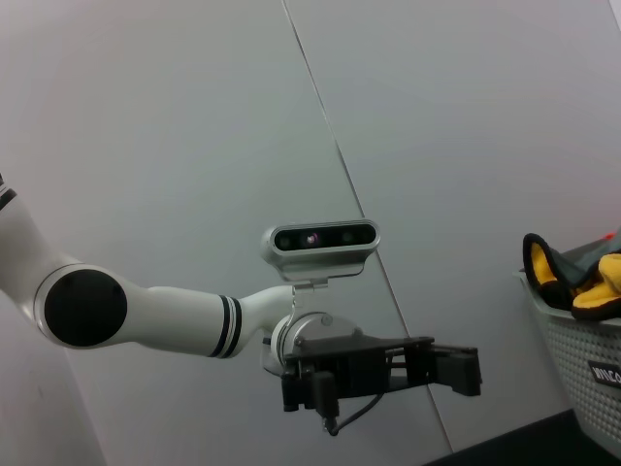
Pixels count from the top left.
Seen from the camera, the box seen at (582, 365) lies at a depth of 56 cm.
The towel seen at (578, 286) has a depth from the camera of 52 cm.
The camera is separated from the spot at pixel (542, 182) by 79 cm.
